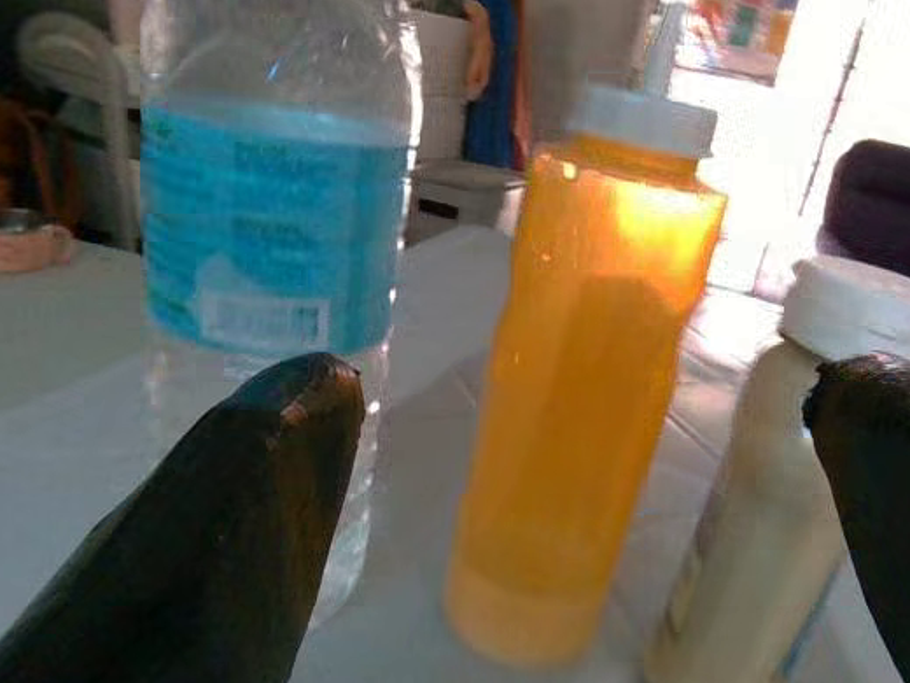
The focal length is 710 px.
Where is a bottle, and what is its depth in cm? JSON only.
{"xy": [280, 48], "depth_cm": 14.1}
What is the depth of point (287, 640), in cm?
7.5
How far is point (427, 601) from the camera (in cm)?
22.1
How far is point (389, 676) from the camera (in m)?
0.193
